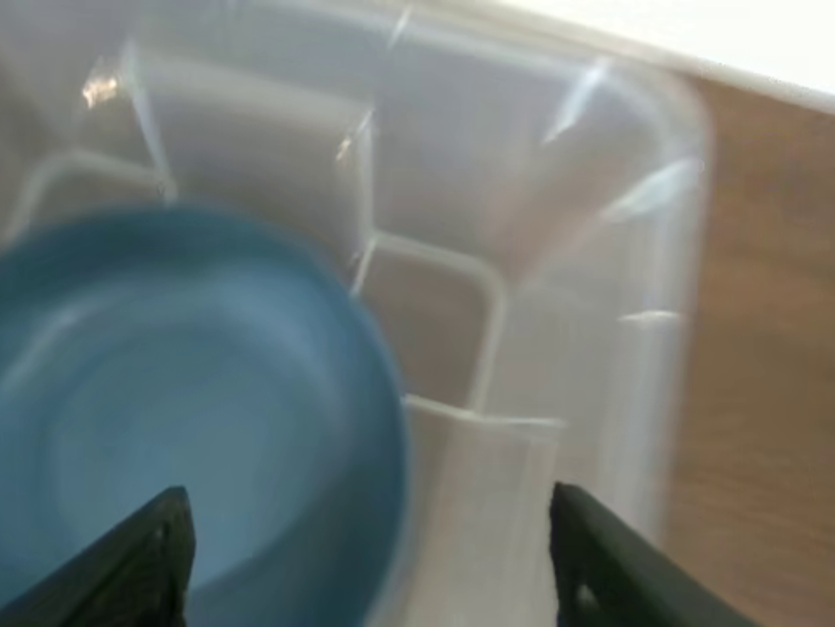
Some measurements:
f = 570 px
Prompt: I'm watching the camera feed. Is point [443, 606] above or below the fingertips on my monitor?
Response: below

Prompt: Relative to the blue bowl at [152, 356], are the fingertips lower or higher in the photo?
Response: lower

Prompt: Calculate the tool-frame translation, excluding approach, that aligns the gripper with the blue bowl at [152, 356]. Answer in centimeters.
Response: left by 9.9 / down by 5.9

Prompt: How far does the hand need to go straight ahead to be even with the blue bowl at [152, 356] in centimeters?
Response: 16.1

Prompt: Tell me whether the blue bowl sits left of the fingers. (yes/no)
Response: yes

